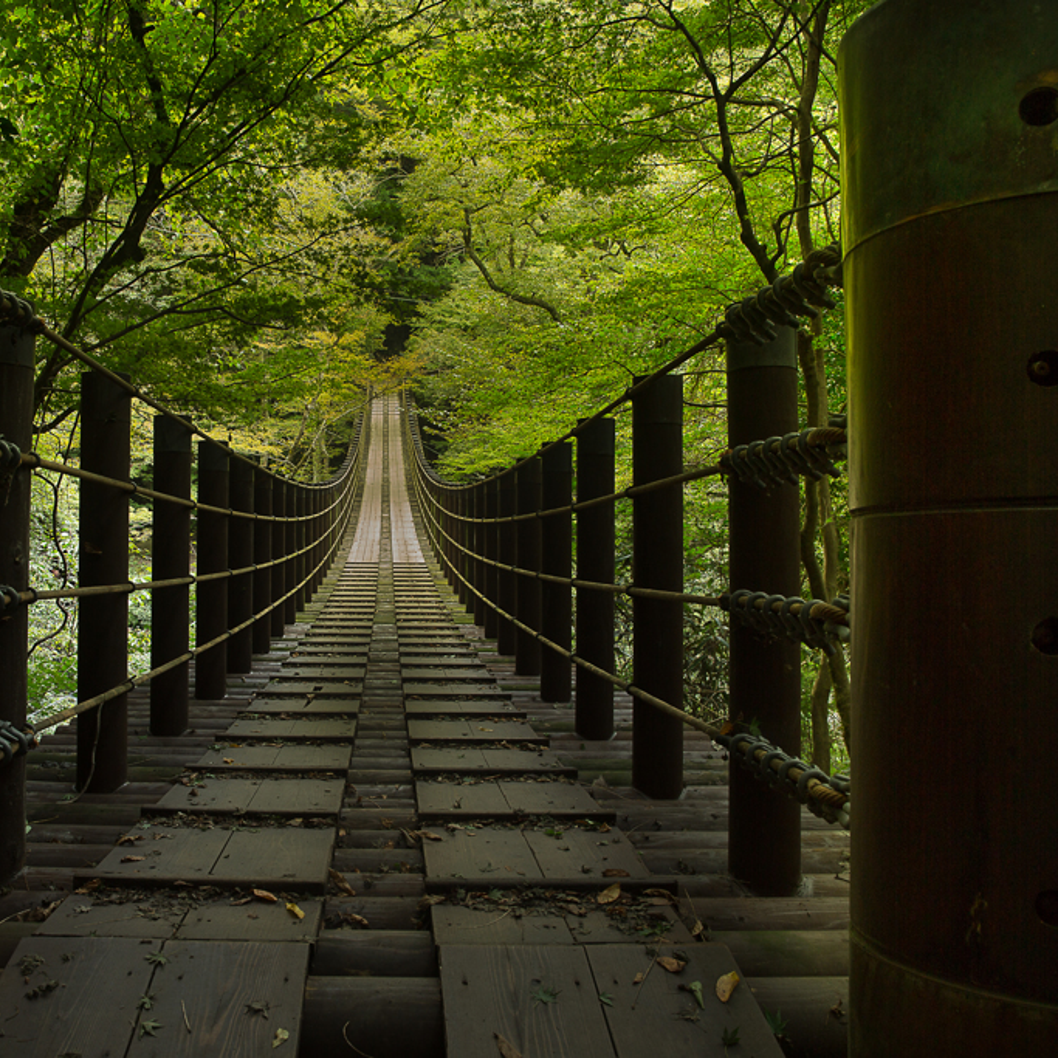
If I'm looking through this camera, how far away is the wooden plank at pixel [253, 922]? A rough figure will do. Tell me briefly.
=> In this image, the depth of the wooden plank at pixel [253, 922] is roughly 6 feet.
